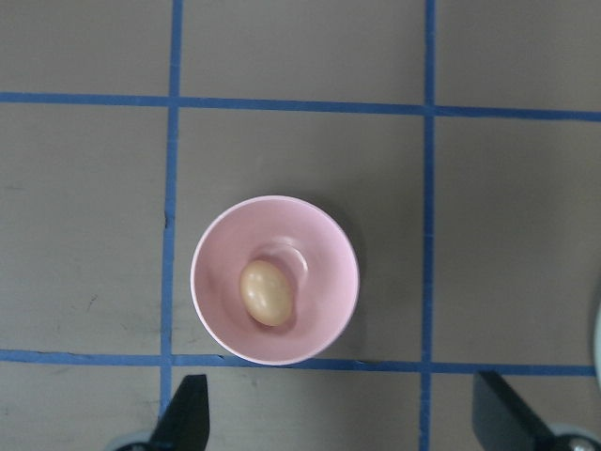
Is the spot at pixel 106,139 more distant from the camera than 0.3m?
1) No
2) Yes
2
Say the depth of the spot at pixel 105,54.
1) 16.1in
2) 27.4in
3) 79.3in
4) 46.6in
1
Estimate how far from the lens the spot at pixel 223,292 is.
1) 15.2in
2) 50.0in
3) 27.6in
1
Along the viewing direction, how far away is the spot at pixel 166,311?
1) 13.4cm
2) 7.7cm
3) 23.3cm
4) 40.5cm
4
